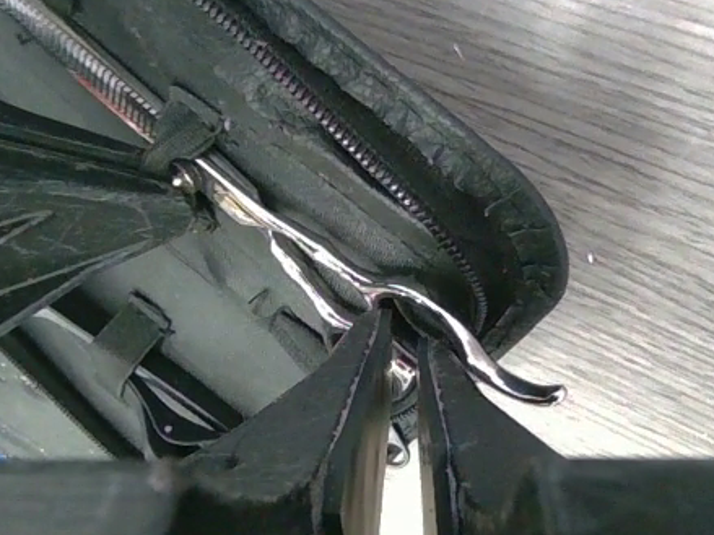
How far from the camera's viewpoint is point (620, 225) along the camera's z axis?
15.7cm

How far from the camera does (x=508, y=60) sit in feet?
0.515

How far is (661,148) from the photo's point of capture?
0.484 ft

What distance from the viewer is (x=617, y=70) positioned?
0.147 metres

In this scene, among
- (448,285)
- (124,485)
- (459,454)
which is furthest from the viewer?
(448,285)

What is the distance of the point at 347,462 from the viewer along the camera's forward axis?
0.090 m

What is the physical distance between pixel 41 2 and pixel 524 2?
125 millimetres

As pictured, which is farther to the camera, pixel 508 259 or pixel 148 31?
pixel 148 31

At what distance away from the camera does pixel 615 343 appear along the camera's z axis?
16.7 centimetres

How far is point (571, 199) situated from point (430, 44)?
1.93 inches

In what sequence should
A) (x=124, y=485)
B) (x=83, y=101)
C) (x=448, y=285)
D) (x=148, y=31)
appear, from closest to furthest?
(x=124, y=485)
(x=448, y=285)
(x=148, y=31)
(x=83, y=101)

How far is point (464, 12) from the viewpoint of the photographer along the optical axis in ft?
0.518

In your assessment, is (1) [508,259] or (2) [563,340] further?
(2) [563,340]

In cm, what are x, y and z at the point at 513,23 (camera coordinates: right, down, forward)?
(3.5, -5.4, 15.4)

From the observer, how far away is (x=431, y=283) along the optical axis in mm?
147

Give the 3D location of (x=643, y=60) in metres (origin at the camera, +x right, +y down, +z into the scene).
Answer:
(0.060, -0.043, 0.144)

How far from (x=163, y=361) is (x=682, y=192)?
164 millimetres

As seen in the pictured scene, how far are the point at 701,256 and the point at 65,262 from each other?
146mm

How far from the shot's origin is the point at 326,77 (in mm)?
143

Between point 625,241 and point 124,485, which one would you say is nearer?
point 124,485

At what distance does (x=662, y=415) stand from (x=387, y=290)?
3.04 inches

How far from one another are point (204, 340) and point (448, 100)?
0.357ft

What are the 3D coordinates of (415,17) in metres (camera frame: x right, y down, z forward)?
(0.014, -0.058, 0.164)
